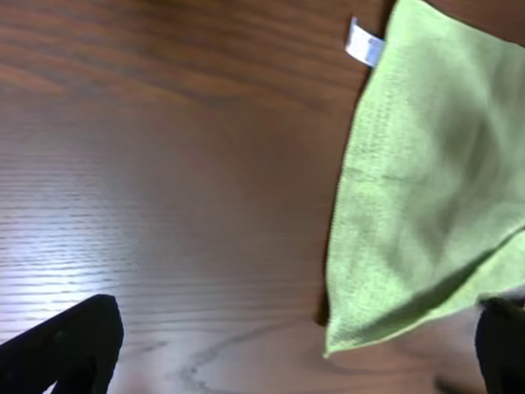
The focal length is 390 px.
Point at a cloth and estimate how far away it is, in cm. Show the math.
Location: (479, 117)
Edge pixels: (400, 334), (509, 43)
Span in pixels = √((509 - 400)² + (334 - 43)²) = 311 px
Physical span ≈ 30.0 cm
Distance = focal length × physical span / span in pixels = 390 × 30.0 / 311 = 37.6 cm
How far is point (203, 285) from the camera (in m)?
0.300
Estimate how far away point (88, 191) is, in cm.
25.4
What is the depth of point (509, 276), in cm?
43.9
